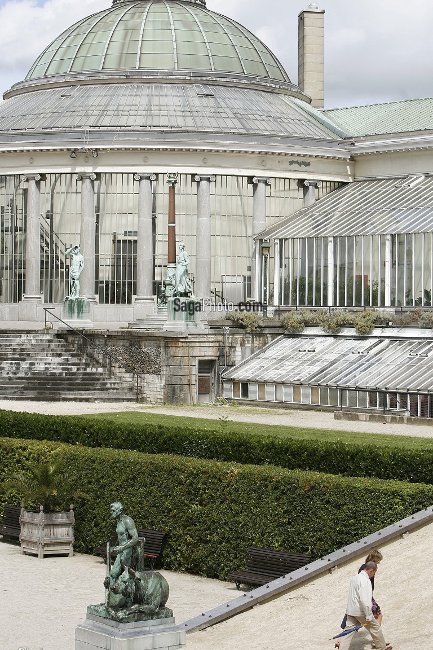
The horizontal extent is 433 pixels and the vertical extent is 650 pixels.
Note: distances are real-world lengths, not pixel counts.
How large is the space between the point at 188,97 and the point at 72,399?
20.5 metres

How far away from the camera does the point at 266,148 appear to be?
55031 mm

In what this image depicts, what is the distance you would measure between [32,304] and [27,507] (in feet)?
103

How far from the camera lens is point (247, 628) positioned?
1715 cm

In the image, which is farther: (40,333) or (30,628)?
(40,333)

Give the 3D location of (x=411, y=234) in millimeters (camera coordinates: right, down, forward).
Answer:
(7936, -3676, 48001)

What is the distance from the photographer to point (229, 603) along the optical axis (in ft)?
59.2

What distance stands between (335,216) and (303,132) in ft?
19.2

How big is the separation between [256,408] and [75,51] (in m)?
27.6

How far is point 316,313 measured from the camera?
49213 millimetres

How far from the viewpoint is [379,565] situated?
18119 millimetres

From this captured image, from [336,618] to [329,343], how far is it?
3053 cm

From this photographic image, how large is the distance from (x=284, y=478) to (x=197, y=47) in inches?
1747

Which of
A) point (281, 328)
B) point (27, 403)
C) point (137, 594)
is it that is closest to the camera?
point (137, 594)

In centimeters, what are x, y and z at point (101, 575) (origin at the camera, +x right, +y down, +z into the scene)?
(-218, 474, 2252)

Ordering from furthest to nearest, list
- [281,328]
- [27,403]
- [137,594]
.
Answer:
[281,328] > [27,403] > [137,594]

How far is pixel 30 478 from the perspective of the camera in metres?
24.8

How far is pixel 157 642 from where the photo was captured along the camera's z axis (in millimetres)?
16510

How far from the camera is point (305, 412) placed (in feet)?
134

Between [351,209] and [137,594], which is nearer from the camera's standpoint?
[137,594]

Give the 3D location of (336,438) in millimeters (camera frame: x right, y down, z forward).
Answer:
(2680, 2529, 26384)

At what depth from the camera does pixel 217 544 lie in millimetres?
22255

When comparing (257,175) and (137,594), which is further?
(257,175)
